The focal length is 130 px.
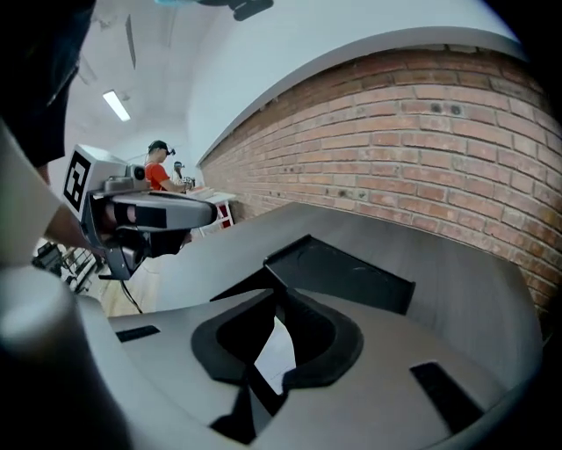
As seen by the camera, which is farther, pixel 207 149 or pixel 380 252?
pixel 207 149

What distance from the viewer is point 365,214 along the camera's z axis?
54.4 cm

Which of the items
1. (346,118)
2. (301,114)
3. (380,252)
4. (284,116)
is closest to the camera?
(380,252)

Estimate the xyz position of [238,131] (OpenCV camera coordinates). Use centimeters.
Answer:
(-40.4, -89.5, 110.7)

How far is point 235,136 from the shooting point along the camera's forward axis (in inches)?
46.62

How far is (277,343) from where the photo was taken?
184mm

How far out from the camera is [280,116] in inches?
27.10

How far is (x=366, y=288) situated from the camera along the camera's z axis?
177 mm

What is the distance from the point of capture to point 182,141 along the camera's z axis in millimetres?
2627

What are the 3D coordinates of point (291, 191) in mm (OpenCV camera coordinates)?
(75, -220, 881)

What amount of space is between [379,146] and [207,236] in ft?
2.693

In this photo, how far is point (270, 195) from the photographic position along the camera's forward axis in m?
1.082

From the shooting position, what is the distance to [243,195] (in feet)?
4.979

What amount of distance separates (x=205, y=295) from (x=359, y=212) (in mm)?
664

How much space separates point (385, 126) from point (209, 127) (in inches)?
69.77

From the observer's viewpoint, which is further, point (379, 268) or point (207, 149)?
point (207, 149)

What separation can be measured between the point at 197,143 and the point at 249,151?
1780mm

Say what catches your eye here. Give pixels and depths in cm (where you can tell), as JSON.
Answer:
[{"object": "package", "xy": [277, 357]}, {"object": "container", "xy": [351, 274], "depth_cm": 20.8}]
